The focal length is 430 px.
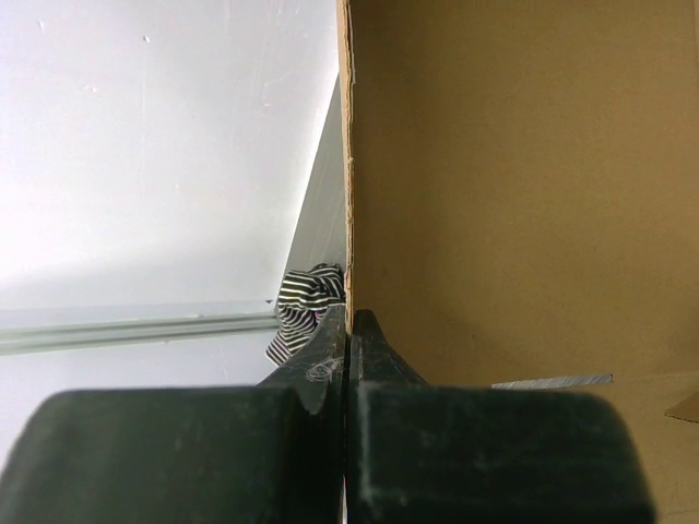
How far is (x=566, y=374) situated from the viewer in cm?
18.8

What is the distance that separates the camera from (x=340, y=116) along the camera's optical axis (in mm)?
564

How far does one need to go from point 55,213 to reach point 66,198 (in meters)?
0.030

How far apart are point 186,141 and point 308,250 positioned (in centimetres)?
23.5

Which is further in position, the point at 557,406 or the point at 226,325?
the point at 226,325

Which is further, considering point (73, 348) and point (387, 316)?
point (73, 348)

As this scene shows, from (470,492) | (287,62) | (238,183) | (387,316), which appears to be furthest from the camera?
(238,183)

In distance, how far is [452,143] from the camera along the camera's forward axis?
0.177 meters

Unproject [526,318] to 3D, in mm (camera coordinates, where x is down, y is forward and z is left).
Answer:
(23, 184, -76)

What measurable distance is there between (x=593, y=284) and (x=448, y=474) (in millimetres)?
186

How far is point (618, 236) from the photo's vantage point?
0.621 ft

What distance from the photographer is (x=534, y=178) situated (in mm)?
182

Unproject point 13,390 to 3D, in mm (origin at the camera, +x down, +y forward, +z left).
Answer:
(187, 628, 500)

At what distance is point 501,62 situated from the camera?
7.01 inches

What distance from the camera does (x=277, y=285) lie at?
32.53 inches

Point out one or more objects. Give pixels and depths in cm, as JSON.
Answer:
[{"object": "paper box", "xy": [492, 186], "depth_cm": 17.9}]

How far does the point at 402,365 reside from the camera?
9.4 cm

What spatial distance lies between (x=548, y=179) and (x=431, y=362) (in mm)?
93
